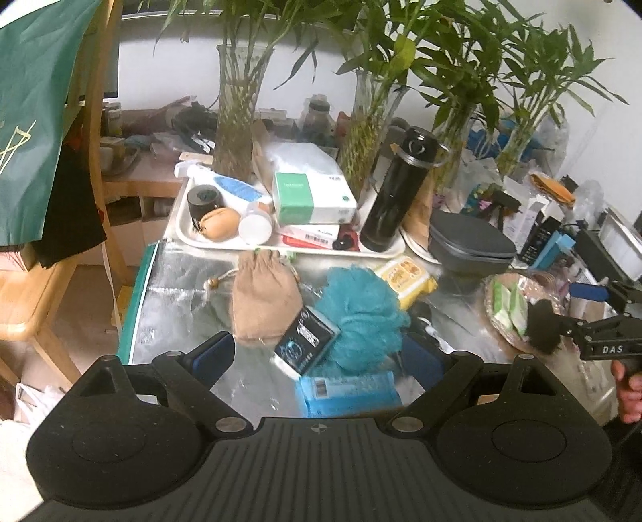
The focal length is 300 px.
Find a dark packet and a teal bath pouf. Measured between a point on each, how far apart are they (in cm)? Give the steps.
Dark packet: at (307, 339), depth ≈ 33.4 cm
Teal bath pouf: at (363, 317), depth ≈ 33.6 cm
Gap across the image ≈ 6.9 cm
Depth gap = 33.6 - 33.4 = 0.2 cm
Distance = √(gap across the image² + depth gap²) = √(6.9² + 0.2²) = 6.9 cm
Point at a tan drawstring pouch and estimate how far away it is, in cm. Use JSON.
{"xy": [265, 297], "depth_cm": 39.3}
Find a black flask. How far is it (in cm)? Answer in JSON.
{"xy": [395, 193], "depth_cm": 48.2}
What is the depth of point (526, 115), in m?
0.560
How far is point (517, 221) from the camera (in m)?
0.639
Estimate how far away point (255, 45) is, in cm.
38.9
